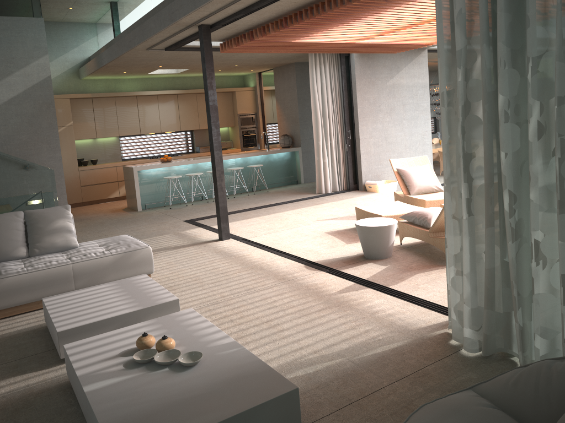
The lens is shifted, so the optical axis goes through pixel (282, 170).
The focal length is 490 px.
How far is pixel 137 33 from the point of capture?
7.55 m

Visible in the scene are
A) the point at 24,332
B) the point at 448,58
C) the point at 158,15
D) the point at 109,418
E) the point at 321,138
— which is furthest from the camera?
the point at 321,138

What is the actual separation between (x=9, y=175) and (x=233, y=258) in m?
4.06

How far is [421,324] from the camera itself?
12.0 feet

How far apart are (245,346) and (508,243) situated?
1.92m

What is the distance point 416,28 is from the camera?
7.21 metres

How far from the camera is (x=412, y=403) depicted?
8.76ft

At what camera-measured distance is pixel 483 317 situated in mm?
3064

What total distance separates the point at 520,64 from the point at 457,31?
0.46 meters

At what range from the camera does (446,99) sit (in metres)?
3.11

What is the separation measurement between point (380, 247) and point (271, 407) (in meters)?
3.18

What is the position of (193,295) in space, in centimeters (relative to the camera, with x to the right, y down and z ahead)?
(-85, 120, 467)

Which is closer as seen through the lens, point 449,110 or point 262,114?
point 449,110

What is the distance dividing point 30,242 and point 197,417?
3.64 meters

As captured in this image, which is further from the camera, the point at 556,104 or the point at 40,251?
the point at 40,251

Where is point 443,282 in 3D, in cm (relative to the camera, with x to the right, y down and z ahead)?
(149, 104, 452)

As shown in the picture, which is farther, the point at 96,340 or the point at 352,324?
the point at 352,324

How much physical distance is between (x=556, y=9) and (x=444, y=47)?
28.2 inches

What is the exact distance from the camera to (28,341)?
391cm

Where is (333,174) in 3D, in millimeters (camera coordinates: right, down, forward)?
(1078, 78, 10295)

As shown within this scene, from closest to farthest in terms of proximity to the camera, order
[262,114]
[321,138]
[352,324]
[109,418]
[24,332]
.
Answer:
[109,418] < [352,324] < [24,332] < [321,138] < [262,114]

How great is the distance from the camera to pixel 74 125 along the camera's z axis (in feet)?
37.0

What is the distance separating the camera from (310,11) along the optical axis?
5775mm
